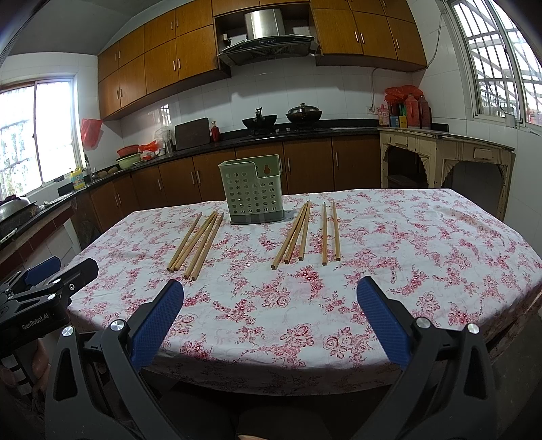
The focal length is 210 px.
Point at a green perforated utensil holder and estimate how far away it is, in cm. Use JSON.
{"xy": [251, 180], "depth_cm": 44.1}
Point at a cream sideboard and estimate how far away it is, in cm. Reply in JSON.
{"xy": [439, 150], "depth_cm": 68.4}
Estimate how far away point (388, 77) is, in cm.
159.4
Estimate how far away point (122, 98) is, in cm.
158.0
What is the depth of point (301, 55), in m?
1.611
